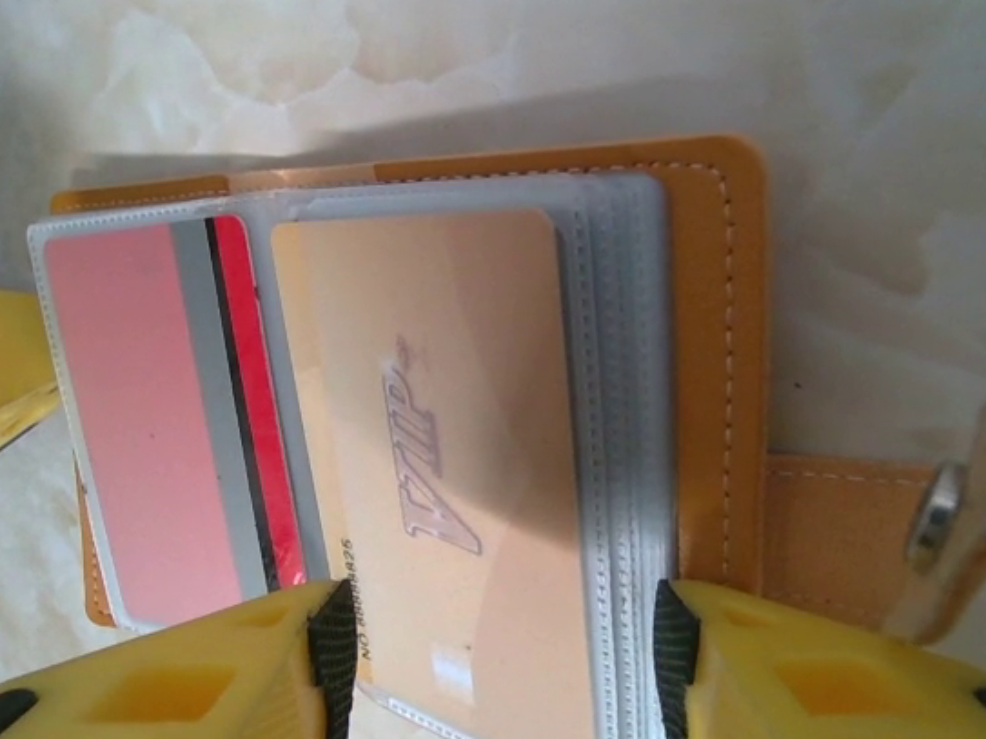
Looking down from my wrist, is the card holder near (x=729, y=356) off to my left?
no

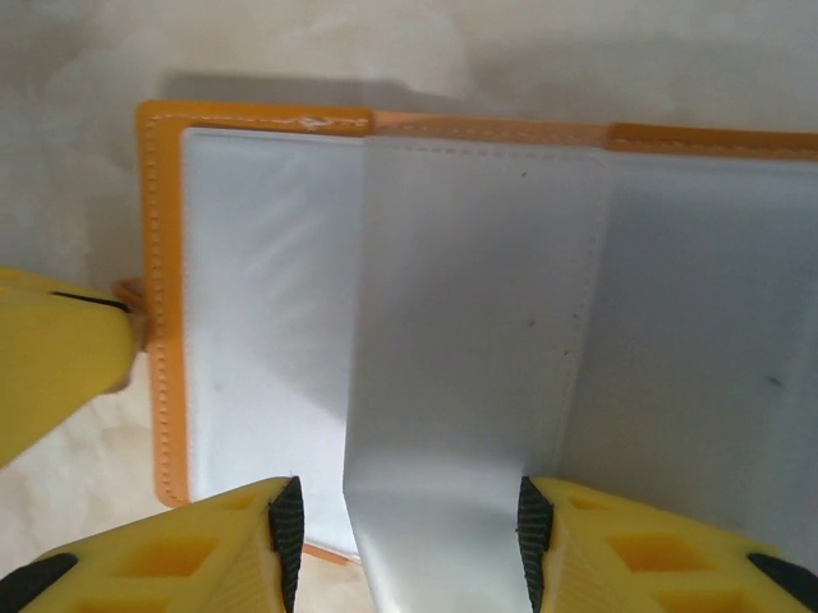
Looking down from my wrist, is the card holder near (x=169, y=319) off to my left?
yes

